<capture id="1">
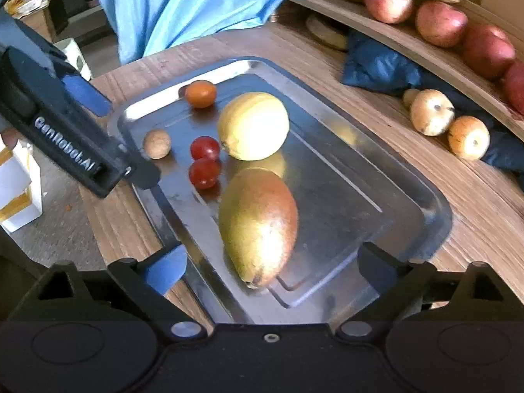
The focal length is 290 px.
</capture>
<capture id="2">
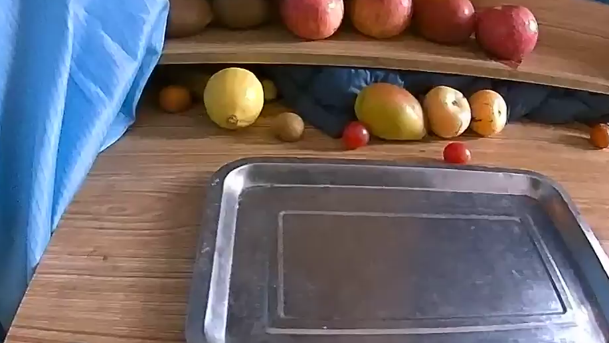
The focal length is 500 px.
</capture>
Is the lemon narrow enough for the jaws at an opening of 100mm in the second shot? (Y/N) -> Y
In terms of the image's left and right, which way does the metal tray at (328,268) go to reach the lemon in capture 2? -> left
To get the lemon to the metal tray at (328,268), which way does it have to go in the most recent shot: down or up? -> down
